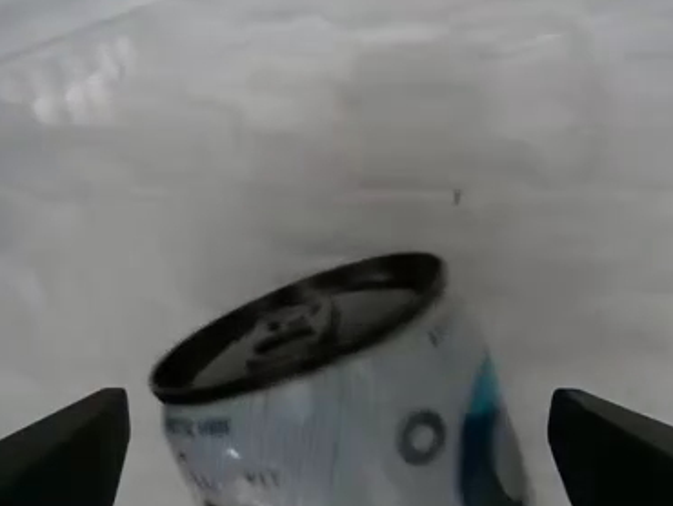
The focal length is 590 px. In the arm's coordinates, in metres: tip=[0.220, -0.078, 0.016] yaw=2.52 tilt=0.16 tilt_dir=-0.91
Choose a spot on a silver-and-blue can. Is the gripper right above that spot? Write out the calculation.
Silver-and-blue can: at (350, 430)
Where the gripper would land: (334, 413)
Gap right in the picture ≈ 0.003 m
Gap up in the picture ≈ 0.011 m (measured parallel to the ground, though from here the point appears below the landing spot)
Picture right, in the arm's axes = (cos(yaw), sin(yaw)) = (cos(2.52), sin(2.52)) = (-0.813, 0.582)
Picture up, in the arm's axes = (-sin(yaw), cos(yaw)) = (-0.582, -0.813)
Move = gap right · picture right + gap up · picture up = 0.003 · (-0.813, 0.582) + 0.011 · (-0.582, -0.813) = (-0.009, -0.007) m
Goal = tip + move = (0.220, -0.078) + (-0.009, -0.007) = (0.211, -0.085) m
Distance to move = √((-0.009)² + (-0.007)²) = 0.011 m
Lined up (within 0.02 m)? 0.011 < 0.02, so yes
